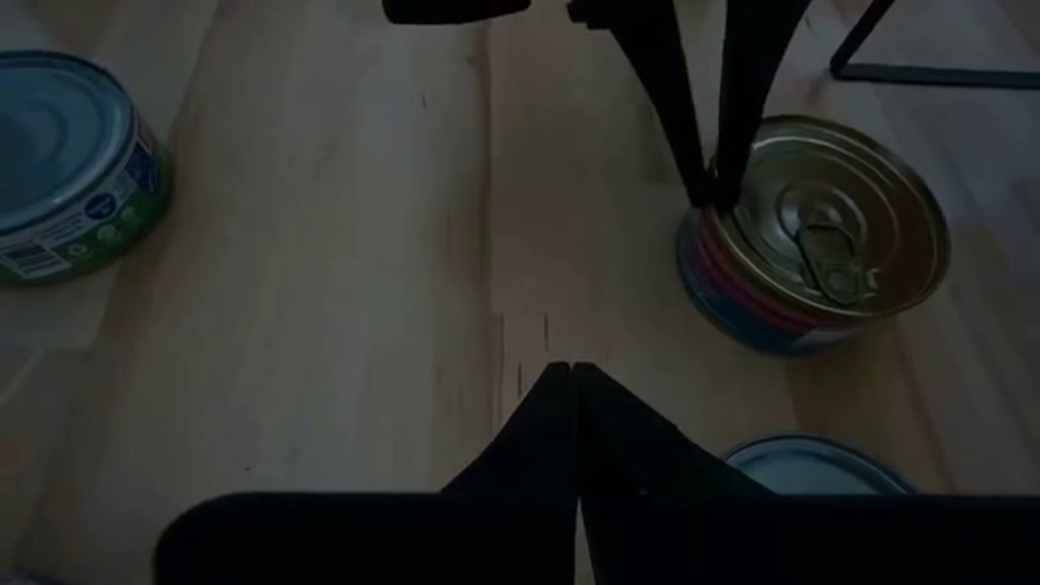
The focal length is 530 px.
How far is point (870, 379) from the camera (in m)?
0.199
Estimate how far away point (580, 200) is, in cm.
22.6
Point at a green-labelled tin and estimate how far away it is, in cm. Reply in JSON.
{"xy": [85, 160], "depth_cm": 17.7}
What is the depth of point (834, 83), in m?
0.275
